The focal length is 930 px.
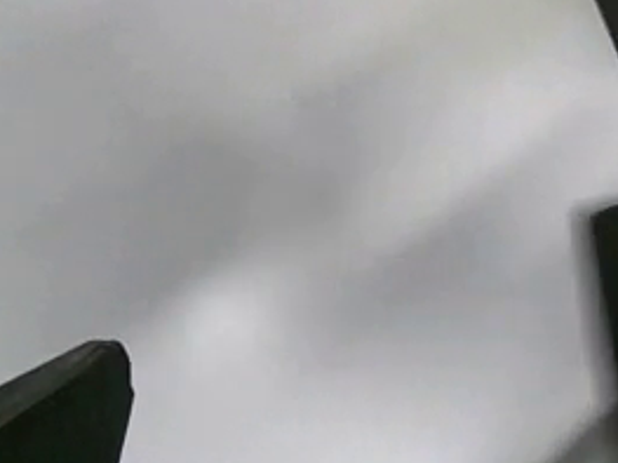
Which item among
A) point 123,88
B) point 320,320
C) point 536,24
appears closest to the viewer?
point 123,88

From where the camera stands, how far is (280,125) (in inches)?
12.27

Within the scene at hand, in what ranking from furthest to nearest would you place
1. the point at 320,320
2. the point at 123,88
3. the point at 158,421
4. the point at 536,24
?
the point at 536,24 > the point at 320,320 > the point at 158,421 > the point at 123,88

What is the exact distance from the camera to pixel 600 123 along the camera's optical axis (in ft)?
1.30

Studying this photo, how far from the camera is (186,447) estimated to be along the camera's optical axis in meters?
0.31

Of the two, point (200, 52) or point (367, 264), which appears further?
point (367, 264)

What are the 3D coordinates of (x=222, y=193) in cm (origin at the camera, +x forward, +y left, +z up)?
(30.4, 2.7, 1.2)

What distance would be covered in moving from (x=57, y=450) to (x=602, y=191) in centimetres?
33.0

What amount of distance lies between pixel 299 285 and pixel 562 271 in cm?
13.8

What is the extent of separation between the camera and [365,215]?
13.27 inches

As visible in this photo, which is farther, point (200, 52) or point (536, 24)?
point (536, 24)

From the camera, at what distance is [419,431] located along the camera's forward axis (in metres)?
0.37

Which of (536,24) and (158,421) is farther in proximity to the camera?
(536,24)

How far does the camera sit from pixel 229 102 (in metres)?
0.30

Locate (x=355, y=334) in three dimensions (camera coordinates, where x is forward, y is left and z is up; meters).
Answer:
(0.345, -0.018, -0.039)

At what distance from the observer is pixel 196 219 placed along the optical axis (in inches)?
11.83

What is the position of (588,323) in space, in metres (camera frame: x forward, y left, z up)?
(0.420, -0.131, -0.043)

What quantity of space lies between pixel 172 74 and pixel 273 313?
8.9cm

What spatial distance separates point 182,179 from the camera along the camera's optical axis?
0.970ft

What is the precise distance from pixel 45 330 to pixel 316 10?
0.436ft

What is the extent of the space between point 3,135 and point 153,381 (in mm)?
91

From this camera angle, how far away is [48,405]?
12.3cm

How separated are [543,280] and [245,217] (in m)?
0.15
